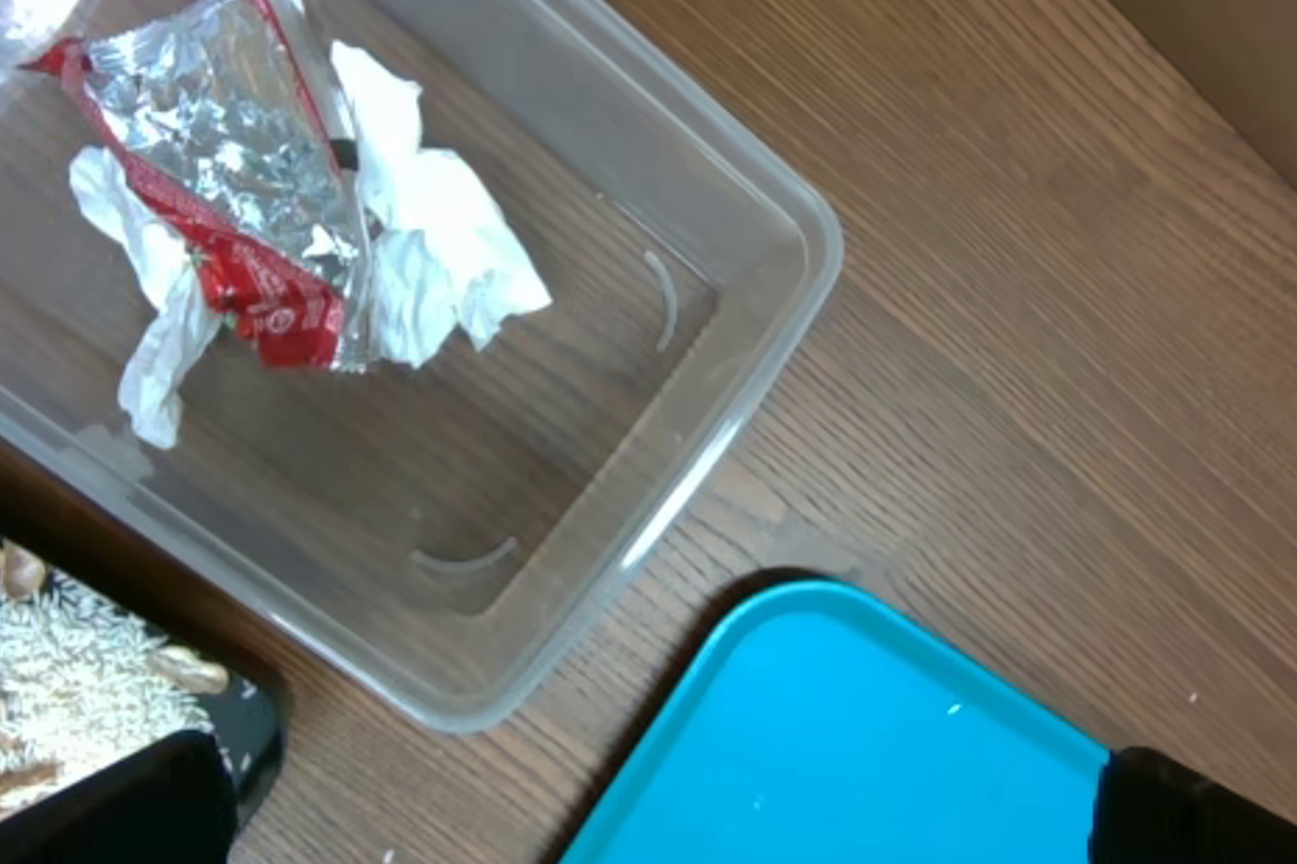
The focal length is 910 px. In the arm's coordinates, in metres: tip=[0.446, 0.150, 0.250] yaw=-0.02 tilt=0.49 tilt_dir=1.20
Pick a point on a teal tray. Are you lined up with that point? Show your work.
Teal tray: at (839, 817)
Where the gripper would land: (539, 549)
Offset right in the image ≈ 0.120 m
Offset up in the image ≈ -0.109 m
Image right, in the arm's axes = (cos(yaw), sin(yaw)) = (cos(-0.02), sin(-0.02)) = (1.000, -0.020)
Image up, in the arm's axes = (-sin(yaw), cos(yaw)) = (0.020, 1.000)
Move = offset right * image right + offset up * image up = 0.120 * (1.000, -0.020) + (-0.109) * (0.020, 1.000) = (0.118, -0.111) m
Goal = tip + move = (0.446, 0.150) + (0.118, -0.111) = (0.564, 0.039) m
Length of the move = sqrt(0.118^2 + (-0.111)^2) = 0.162 m
Lined up (within 0.02 m)? 0.162 >= 0.02, so no
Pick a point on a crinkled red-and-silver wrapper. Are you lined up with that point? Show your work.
Crinkled red-and-silver wrapper: at (205, 93)
Where the gripper would land: (539, 549)
Offset right in the image ≈ -0.105 m
Offset up in the image ≈ 0.143 m
Image right, in the arm's axes = (cos(yaw), sin(yaw)) = (cos(-0.02), sin(-0.02)) = (1.000, -0.020)
Image up, in the arm's axes = (-sin(yaw), cos(yaw)) = (0.020, 1.000)
Move = offset right * image right + offset up * image up = -0.105 * (1.000, -0.020) + 0.143 * (0.020, 1.000) = (-0.102, 0.145) m
Goal = tip + move = (0.446, 0.150) + (-0.102, 0.145) = (0.344, 0.295) m
Length of the move = sqrt((-0.102)^2 + 0.145^2) = 0.177 m
Lined up (within 0.02 m)? 0.177 >= 0.02, so no
